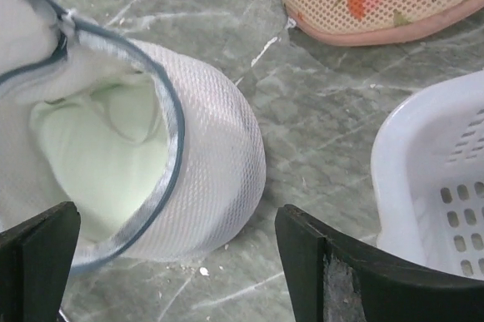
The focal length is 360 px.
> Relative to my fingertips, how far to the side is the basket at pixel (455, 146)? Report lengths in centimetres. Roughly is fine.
right 15 cm
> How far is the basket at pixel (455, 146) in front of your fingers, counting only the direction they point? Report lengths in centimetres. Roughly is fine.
around 6 cm
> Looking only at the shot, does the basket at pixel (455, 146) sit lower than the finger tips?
no
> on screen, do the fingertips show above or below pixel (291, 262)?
above
